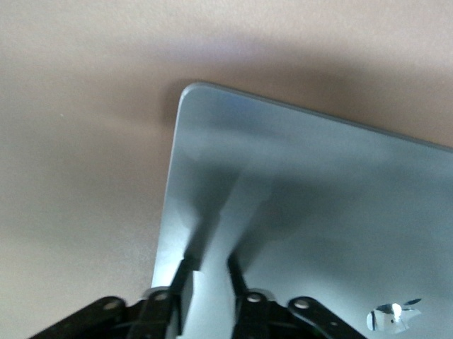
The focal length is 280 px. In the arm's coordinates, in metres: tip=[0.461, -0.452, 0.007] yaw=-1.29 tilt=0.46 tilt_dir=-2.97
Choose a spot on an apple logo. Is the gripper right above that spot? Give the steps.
Apple logo: at (393, 316)
Where the gripper would land: (212, 268)
Gap right in the image ≈ 0.120 m
Gap up in the image ≈ -0.041 m
Image right, in the arm's axes = (cos(yaw), sin(yaw)) = (cos(-1.29), sin(-1.29)) = (0.277, -0.961)
Image up, in the arm's axes = (-sin(yaw), cos(yaw)) = (0.961, 0.277)
Move = gap right × image right + gap up × image up = 0.120 × (0.277, -0.961) + (-0.041) × (0.961, 0.277) = (-0.006, -0.127) m
New position = tip + move = (0.461, -0.452) + (-0.006, -0.127) = (0.455, -0.579) m
Distance to move = √((-0.006)² + (-0.127)²) = 0.127 m
Lined up (within 0.02 m)? 0.127 ≥ 0.02, so no
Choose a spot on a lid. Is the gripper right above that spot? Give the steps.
Lid: at (318, 197)
Where the gripper would land: (212, 268)
Gap right in the image ≈ 0.057 m
Gap up in the image ≈ 0.053 m
Image right, in the arm's axes = (cos(yaw), sin(yaw)) = (cos(-1.29), sin(-1.29)) = (0.277, -0.961)
Image up, in the arm's axes = (-sin(yaw), cos(yaw)) = (0.961, 0.277)
Move = gap right × image right + gap up × image up = 0.057 × (0.277, -0.961) + 0.053 × (0.961, 0.277) = (0.067, -0.040) m
New position = tip + move = (0.461, -0.452) + (0.067, -0.040) = (0.528, -0.492) m
Distance to move = √(0.067² + (-0.040)²) = 0.078 m
Lined up (within 0.02 m)? 0.078 ≥ 0.02, so no
